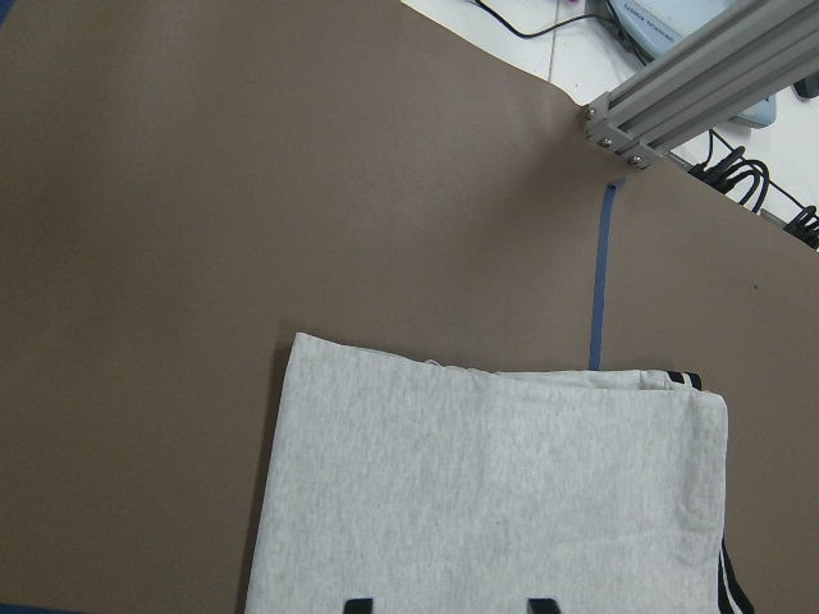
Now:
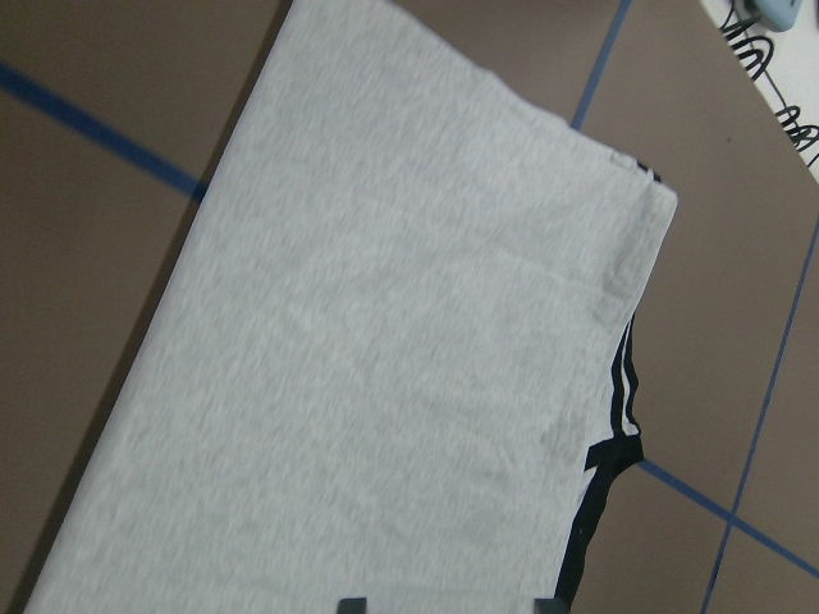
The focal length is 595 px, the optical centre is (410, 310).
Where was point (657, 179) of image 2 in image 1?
[696, 385]
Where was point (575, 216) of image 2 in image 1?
[624, 465]
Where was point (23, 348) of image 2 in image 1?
out of view
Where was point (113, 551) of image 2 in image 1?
out of view
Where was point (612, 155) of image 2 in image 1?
[641, 379]
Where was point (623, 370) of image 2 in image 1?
[731, 597]
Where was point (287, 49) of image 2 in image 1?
[285, 462]
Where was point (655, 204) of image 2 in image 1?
[704, 417]
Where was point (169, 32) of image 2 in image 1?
[167, 507]
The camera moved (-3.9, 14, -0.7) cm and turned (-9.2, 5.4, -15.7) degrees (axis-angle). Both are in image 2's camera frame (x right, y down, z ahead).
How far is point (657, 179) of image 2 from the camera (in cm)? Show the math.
Match in image 1: (696, 385)
Lens distortion: small
With the camera's turn undone = (696, 385) rotated by (9.2, -5.4, 15.7) degrees = (610, 352)
Shift in y = 352 - 179 = 173 px
Pixels from centre = 352 - 310 = 42 px
Depth = (focal length * move down - pixels from centre * move ahead) / shift = (595 * 14 - 42 * (-0.7)) / 173 = (8330 - (-29.4)) / 173 = 8359.4 / 173 = 48.3 cm
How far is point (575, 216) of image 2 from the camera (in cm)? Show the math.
Match in image 1: (624, 465)
Lens distortion: small
With the camera's turn undone = (624, 465) rotated by (9.2, -5.4, 15.7) degrees = (523, 406)
Shift in y = 406 - 216 = 190 px
Pixels from centre = 406 - 310 = 96 px
Depth = (focal length * move down - pixels from centre * move ahead) / shift = (595 * 14 - 96 * (-0.7)) / 190 = (8330 - (-67.2)) / 190 = 8397.2 / 190 = 44.2 cm
